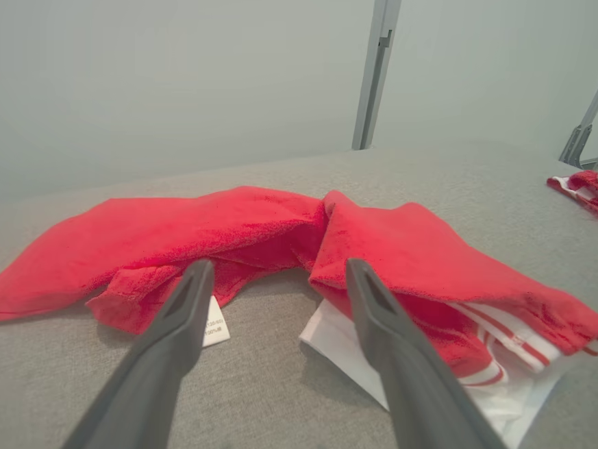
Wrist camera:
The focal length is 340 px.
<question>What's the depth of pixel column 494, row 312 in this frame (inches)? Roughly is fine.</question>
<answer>6</answer>
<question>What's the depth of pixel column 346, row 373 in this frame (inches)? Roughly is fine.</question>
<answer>7</answer>
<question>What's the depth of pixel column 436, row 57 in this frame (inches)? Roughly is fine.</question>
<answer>33</answer>
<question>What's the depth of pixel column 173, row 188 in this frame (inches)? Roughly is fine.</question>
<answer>14</answer>
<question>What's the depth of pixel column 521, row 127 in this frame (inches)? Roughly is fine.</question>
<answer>44</answer>
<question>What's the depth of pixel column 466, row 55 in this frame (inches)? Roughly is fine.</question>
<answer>35</answer>
